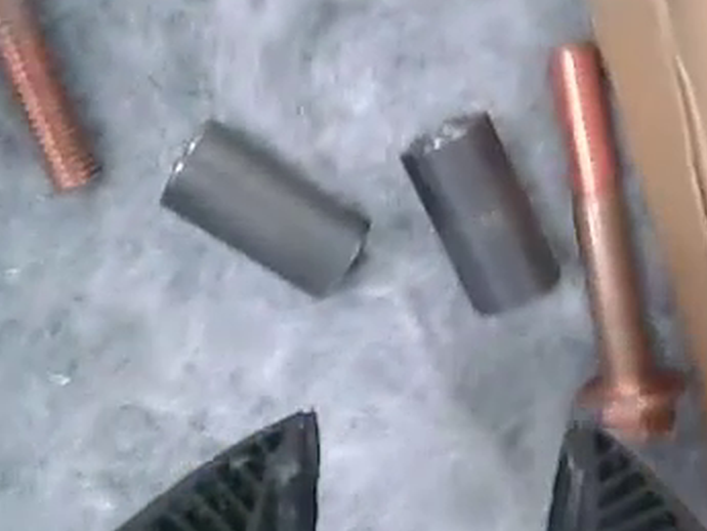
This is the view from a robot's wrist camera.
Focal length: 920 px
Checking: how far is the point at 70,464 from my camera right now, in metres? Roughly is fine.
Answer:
About 0.18 metres.
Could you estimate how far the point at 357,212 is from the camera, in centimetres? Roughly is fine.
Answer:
About 17 centimetres.
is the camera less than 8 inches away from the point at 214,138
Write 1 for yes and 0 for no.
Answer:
1
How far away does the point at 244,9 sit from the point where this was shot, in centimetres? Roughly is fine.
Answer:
About 17 centimetres.
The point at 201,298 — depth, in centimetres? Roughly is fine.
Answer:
About 18 centimetres.
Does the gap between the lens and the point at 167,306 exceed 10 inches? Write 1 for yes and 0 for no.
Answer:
0
